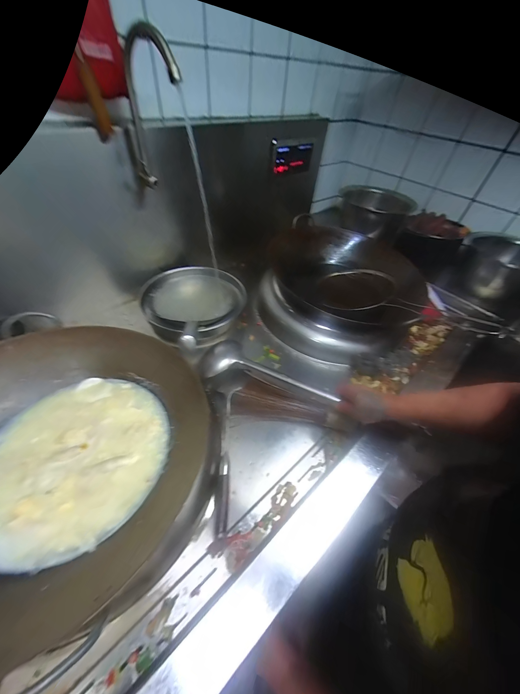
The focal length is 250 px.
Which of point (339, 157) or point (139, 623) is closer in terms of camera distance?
point (139, 623)

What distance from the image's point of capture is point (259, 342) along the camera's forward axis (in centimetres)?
75.0

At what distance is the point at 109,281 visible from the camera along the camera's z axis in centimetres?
81.4

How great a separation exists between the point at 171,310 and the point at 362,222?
753 mm

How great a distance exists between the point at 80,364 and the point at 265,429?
0.429 meters

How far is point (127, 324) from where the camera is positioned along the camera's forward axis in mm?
752

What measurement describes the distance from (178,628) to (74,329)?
0.552 meters

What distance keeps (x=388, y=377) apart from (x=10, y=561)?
788 millimetres

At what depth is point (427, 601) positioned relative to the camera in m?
0.237

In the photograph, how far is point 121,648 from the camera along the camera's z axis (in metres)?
0.365

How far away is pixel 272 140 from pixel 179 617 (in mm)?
1065

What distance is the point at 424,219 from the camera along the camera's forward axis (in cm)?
80.9

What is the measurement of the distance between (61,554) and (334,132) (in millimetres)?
1147

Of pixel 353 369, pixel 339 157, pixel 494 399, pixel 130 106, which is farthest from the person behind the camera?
pixel 339 157

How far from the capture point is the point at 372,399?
48.3 centimetres

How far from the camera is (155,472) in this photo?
1.473 feet

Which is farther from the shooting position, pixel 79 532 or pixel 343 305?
pixel 343 305

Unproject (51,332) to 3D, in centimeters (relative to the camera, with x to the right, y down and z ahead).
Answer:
(-42.9, -3.1, 51.8)

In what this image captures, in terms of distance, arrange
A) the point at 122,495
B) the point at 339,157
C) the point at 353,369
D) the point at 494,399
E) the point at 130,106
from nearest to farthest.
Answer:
the point at 494,399 < the point at 122,495 < the point at 130,106 < the point at 353,369 < the point at 339,157

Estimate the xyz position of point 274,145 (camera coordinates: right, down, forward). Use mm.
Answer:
(43, -584, 732)

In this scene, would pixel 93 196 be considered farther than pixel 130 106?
Yes

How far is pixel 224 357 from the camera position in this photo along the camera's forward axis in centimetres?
61.0

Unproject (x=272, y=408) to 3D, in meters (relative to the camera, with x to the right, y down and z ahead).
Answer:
(0.030, 0.143, 0.585)
